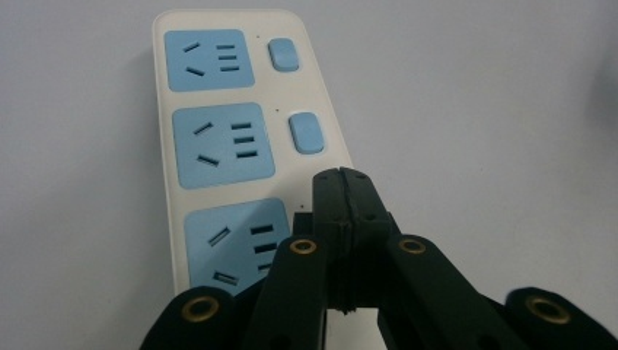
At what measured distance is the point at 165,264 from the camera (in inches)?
4.93

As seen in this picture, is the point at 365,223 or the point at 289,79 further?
the point at 289,79

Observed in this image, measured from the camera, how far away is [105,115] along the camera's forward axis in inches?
5.74

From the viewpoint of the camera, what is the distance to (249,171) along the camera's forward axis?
0.384 feet

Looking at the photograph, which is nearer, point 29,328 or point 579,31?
point 29,328

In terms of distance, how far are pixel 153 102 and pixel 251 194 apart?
0.263ft

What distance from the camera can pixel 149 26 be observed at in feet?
0.565

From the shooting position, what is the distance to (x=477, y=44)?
8.84 inches

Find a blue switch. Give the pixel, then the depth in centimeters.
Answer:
(306, 133), 12.8 centimeters

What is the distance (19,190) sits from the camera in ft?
0.412

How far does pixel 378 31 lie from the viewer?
0.686 ft

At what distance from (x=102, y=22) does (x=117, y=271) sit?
0.434ft

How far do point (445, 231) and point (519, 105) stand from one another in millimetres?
114

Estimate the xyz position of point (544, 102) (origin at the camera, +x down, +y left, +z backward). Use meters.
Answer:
(-0.049, -0.159, -0.213)

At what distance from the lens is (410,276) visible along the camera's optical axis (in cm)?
6.3

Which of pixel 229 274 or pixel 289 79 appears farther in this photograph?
pixel 289 79

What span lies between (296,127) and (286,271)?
75 mm

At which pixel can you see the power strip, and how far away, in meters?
(225,143), 0.119 meters

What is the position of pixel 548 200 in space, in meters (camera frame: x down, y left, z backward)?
(0.014, -0.136, -0.179)
